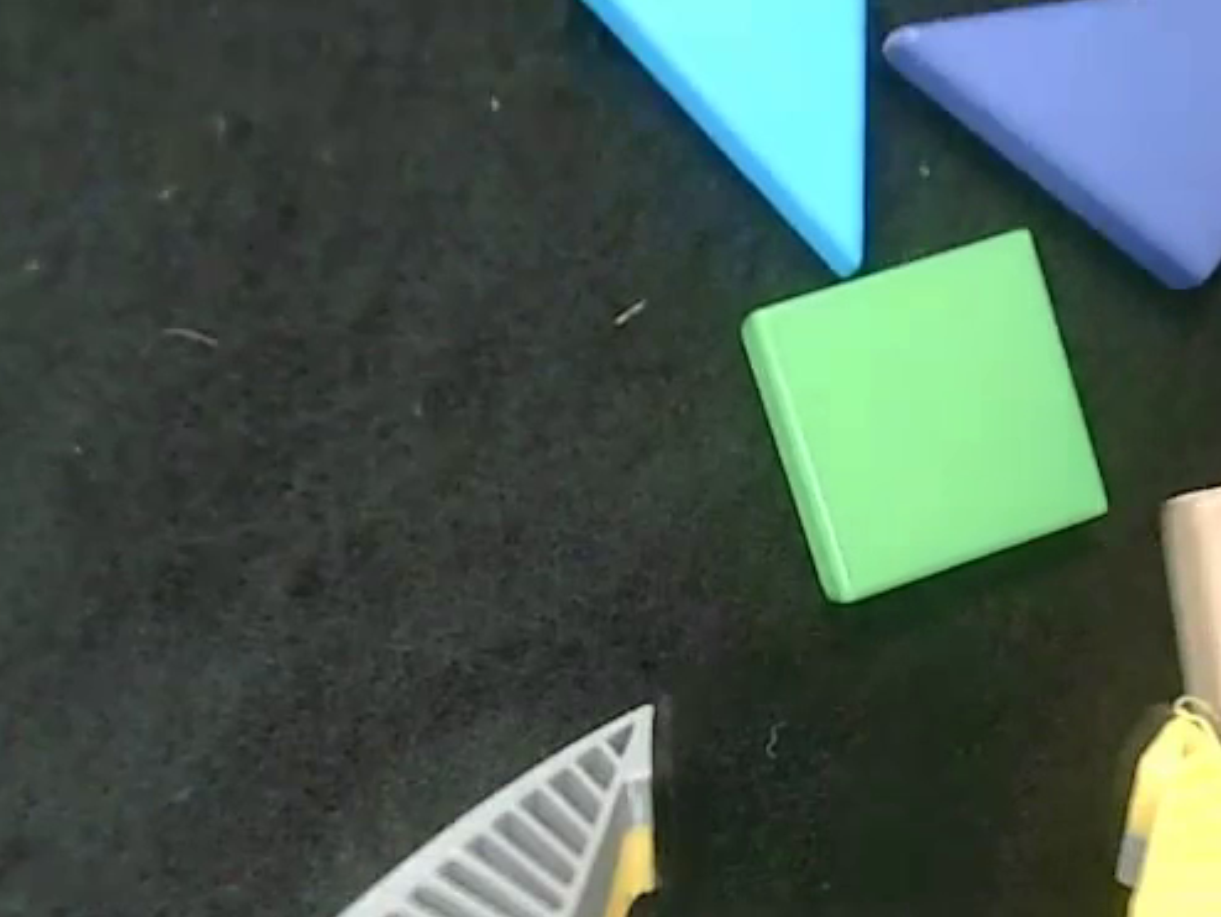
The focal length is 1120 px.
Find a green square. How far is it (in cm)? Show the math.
Position in the image: (930, 414)
Opposite edges: (882, 273), (972, 560)
Size in the image = √((972 − 882)² + (560 − 273)²) = 301 px
Real size ≈ 3.5 cm
Distance from the camera = focal length × real size ÷ size in the image = 1120 × 3.5 ÷ 301 = 13.0 cm
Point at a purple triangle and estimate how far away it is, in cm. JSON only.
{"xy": [1150, 107], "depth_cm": 13.1}
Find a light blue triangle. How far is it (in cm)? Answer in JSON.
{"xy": [752, 82], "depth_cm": 12.5}
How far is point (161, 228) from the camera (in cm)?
12.8
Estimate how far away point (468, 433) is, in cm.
13.3
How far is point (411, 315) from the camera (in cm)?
13.1
